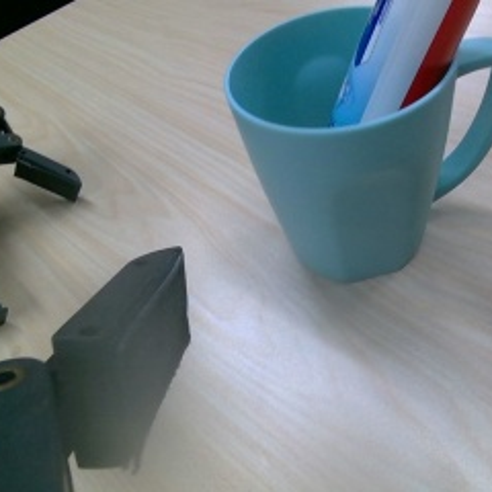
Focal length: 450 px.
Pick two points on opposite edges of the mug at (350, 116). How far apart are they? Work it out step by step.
True size: about 11.6 cm
Endpoints: (250, 46), (451, 188)
Apparent size = sqrt((451 - 250)^2 + (188 - 46)^2) = 246 px
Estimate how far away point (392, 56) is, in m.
0.149
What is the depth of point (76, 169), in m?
0.322
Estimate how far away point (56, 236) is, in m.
0.279
